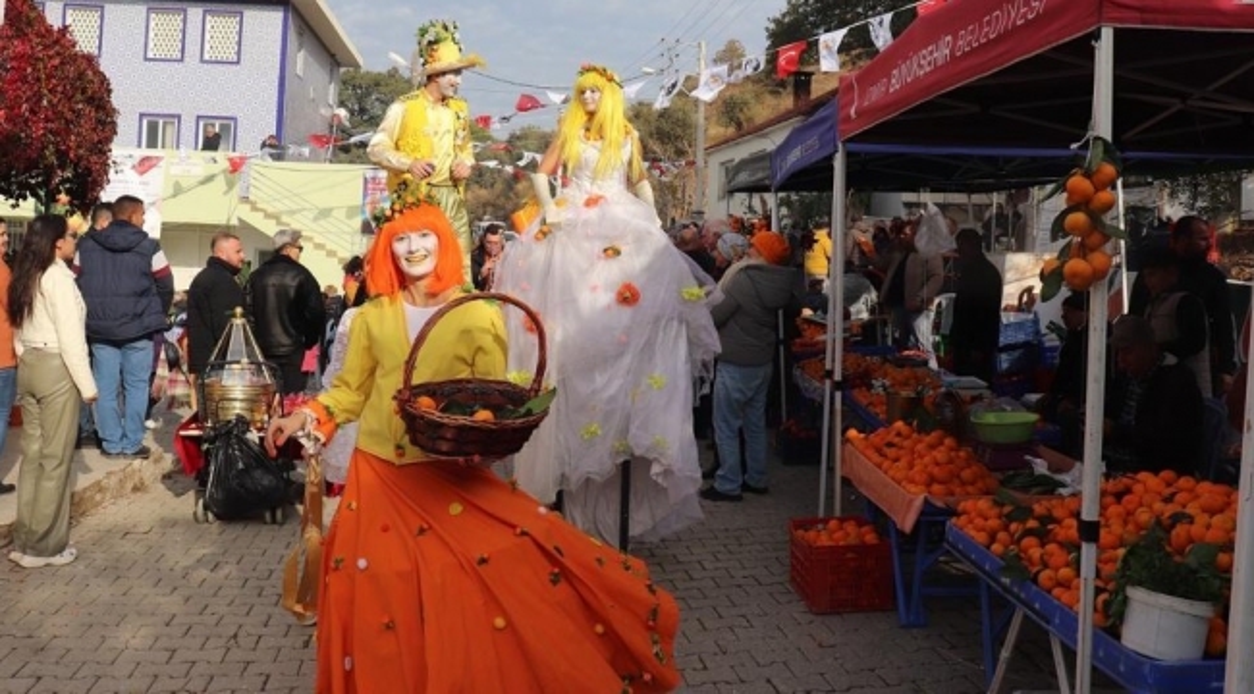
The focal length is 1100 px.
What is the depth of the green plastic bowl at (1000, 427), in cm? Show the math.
Edges: (970, 423), (1037, 423)
Physical size ≈ 32.7 cm
Apparent size = 1037 − 970 = 67 px
Distance = focal length × physical size / apparent size = 1100 × 32.7 / 67 = 536.9 cm
